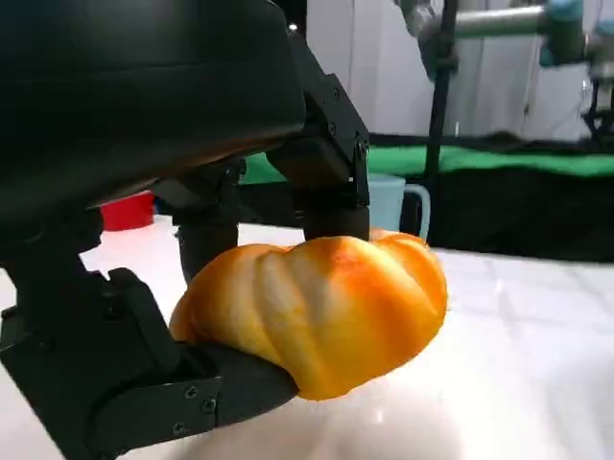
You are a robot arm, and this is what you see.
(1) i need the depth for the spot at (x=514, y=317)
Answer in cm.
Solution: 31.5
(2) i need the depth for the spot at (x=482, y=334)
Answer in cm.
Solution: 28.6
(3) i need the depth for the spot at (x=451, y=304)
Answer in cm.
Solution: 33.6
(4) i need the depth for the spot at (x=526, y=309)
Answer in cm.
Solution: 33.2
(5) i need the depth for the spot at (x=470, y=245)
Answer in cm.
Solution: 66.4
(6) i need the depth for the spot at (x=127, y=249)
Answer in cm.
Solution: 46.6
